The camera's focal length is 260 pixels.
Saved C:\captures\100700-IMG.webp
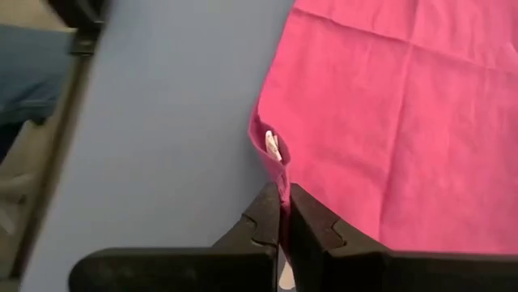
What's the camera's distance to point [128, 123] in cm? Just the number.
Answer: 19.5
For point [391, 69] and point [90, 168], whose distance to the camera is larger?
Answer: point [391, 69]
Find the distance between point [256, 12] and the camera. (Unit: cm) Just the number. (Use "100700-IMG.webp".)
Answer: 24.4
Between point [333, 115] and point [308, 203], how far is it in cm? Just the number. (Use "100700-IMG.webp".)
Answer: 13.5
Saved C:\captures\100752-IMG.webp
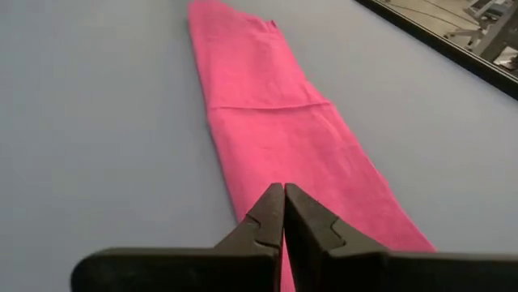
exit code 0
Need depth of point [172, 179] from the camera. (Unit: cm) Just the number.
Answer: 18.9
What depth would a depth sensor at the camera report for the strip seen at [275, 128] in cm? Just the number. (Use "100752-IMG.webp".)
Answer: 24.5
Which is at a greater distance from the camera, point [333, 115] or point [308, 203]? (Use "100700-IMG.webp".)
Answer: point [333, 115]
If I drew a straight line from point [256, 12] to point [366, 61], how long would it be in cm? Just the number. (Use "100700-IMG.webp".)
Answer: 11.0
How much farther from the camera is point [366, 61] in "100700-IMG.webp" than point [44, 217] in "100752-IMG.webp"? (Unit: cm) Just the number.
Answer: 6.9
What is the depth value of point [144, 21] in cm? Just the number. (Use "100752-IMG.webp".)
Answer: 36.0
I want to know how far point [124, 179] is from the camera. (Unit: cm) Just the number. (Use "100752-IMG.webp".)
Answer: 18.2
